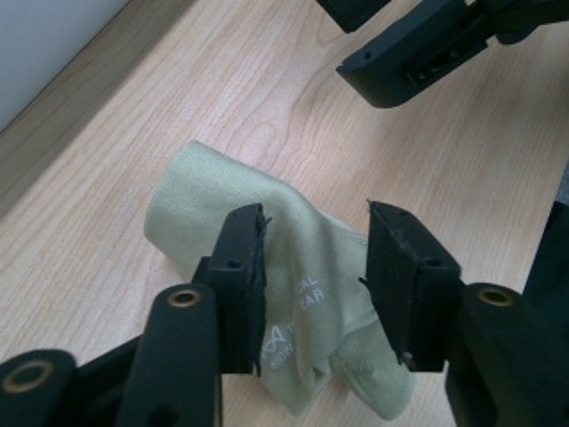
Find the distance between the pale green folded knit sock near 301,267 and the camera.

9.4 centimeters.

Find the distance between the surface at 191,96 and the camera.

17.4 centimeters.

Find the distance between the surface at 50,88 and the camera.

16.6 centimeters.

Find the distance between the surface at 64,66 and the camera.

16.9 centimeters.

